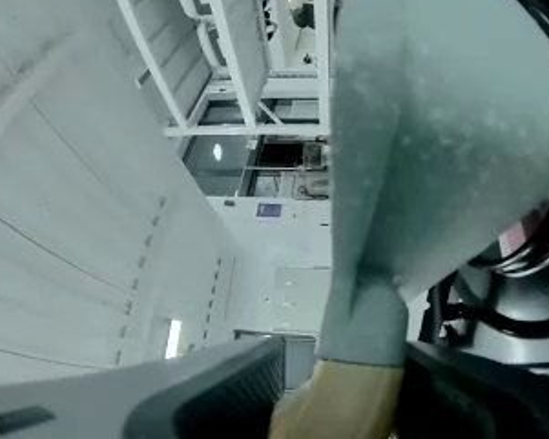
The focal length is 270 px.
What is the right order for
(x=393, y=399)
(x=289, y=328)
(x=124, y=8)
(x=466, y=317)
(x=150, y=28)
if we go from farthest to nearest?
(x=289, y=328) → (x=150, y=28) → (x=124, y=8) → (x=466, y=317) → (x=393, y=399)

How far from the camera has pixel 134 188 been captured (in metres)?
2.665

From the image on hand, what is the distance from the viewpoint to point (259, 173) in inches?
220.96

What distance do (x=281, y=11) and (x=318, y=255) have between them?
15.450 feet

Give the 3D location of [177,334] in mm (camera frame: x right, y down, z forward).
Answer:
(-1018, 1162, 2764)

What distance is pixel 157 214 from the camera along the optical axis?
10.070ft

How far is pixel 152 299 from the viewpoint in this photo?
271.6cm

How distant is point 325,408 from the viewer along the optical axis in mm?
68

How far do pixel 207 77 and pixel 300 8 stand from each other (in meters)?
1.268

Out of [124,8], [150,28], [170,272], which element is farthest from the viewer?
[170,272]

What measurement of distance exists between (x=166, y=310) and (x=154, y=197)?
1.302 m

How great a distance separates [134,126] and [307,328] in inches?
133.30

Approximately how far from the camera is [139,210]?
277.7 centimetres

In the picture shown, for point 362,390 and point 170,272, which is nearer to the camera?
point 362,390

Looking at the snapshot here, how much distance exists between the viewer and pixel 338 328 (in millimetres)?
73

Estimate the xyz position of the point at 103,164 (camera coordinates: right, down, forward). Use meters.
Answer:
(-1.476, -0.447, 2.259)

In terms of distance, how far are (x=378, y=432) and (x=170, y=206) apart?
11.165 ft

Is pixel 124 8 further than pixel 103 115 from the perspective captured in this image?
No

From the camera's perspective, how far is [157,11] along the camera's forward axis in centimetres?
118.5

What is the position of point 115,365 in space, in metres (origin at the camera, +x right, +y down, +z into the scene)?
(-1.526, 1.332, 2.361)

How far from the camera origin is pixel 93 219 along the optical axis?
221.5 centimetres

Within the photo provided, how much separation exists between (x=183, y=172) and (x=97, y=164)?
118.9 cm

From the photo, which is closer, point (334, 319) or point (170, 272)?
point (334, 319)
